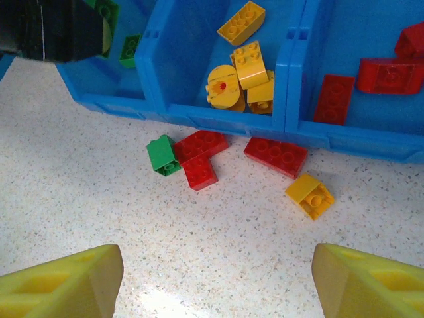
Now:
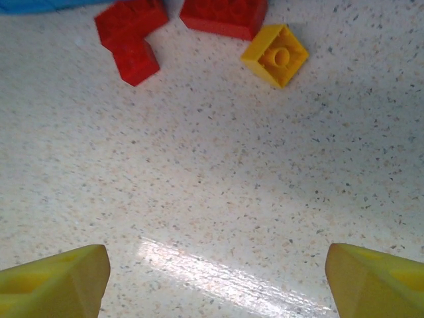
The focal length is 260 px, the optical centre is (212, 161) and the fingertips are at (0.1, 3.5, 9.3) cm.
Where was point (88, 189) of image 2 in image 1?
[147, 262]
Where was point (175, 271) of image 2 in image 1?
out of view
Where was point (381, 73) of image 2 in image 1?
[386, 224]
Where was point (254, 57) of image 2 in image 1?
[296, 199]
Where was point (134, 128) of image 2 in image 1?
[194, 221]
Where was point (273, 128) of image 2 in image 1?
[304, 247]
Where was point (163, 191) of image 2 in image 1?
[211, 278]
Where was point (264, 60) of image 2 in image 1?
[303, 201]
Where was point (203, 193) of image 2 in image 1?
[243, 287]
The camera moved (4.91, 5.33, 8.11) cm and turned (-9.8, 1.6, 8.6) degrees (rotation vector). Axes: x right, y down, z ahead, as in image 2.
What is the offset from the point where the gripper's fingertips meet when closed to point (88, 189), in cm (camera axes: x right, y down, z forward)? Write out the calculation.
Match in image 1: (147, 262)
Lens distortion: small
With the camera's turn undone = (147, 262) rotated by (9.8, -1.6, -8.6) degrees = (155, 223)
Shift in x = 155 − 88 = 67 px
Pixels from centre = 155 − 212 = -57 px
Depth = (focal length × move right − pixels from centre × move ahead) ÷ shift = (260 × 4.91 − (-57) × 8.11) ÷ 67 = (1276.6 − (-462.27)) ÷ 67 = 1738.87 ÷ 67 = 26.0 cm
Right of the camera = (x − centre x) × depth ÷ focal length = (88 − 212) × 26.0 ÷ 260 = -12.4 cm
Down from the camera = (y − centre y) × depth ÷ focal length = (189 − 161) × 26.0 ÷ 260 = 2.8 cm
From the fingertips = (right, down, depth) − fingertips = (-12.4, 2.8, 26.0) − (0.1, 3.5, 9.3) = (-12.5, -0.7, 16.7) cm
If I closed now, would that point be between the fingertips? no
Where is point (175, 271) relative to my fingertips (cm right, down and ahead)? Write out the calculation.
Match in image 1: out of view, so can't triangulate
Depth ≈ 21.6 cm
Right of the camera = (x − centre x) × depth ÷ focal length = (175 − 212) × 21.6 ÷ 260 = -3.1 cm
Down from the camera = (y − centre y) × depth ÷ focal length = (271 − 161) × 21.6 ÷ 260 = 9.1 cm
From the fingertips = (right, down, depth) − fingertips = (-3.1, 9.1, 21.6) − (0.1, 3.5, 9.3) = (-3.2, 5.6, 12.3) cm
If I closed now, would that point be between the fingertips? no
